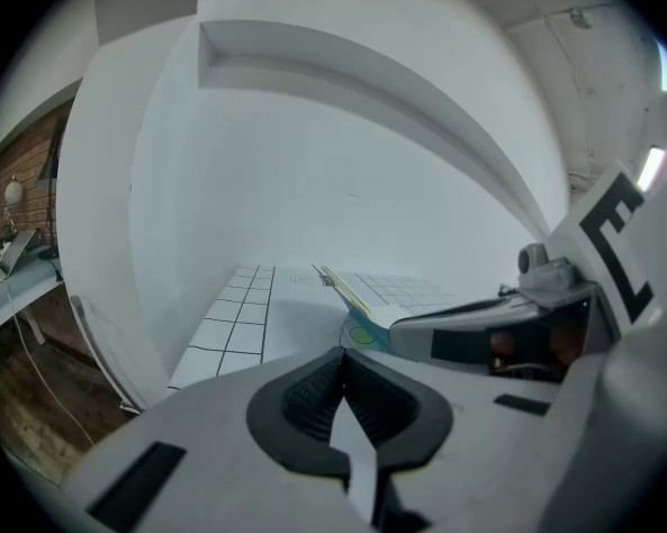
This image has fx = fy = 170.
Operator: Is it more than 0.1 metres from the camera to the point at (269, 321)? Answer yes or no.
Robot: yes
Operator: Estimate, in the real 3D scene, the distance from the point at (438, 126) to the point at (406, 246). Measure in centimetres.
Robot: 57.9 centimetres
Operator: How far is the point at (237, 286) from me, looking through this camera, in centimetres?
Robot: 37.8 centimetres
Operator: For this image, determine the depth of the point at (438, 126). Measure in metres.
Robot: 0.548 metres
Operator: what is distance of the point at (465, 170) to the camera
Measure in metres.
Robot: 0.653 metres
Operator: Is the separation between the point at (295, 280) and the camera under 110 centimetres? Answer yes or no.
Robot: yes
